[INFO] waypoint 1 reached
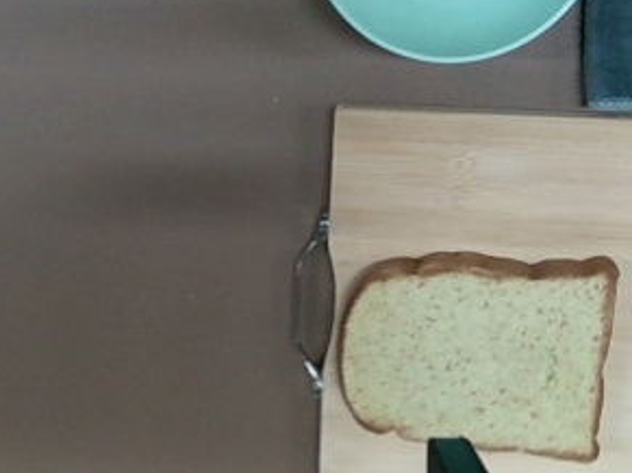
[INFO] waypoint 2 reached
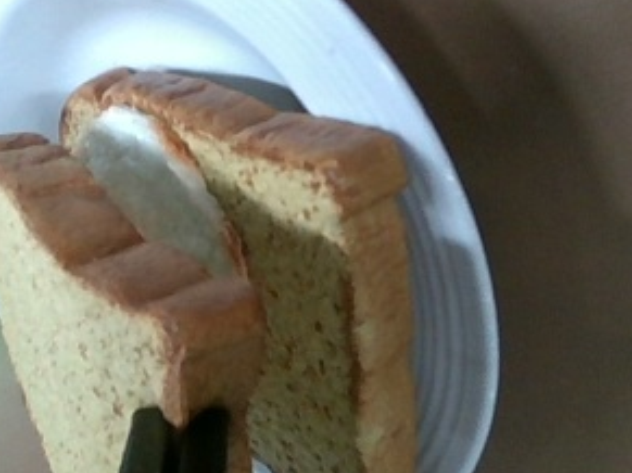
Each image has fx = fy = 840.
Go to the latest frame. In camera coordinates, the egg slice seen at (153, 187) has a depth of 224 mm.
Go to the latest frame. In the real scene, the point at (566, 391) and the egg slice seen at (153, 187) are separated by 121 mm, point to point.
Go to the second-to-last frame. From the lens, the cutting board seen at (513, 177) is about 457 mm away.
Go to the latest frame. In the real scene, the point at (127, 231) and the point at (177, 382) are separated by 47 mm, point to point.
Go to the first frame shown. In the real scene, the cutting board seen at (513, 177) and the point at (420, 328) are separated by 97 mm, point to point.
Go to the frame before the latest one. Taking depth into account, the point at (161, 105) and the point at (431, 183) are 155 mm apart.
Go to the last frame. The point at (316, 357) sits 203 mm from the camera.
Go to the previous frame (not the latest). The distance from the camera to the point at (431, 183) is 461 mm.
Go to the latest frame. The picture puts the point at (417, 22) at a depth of 199 mm.
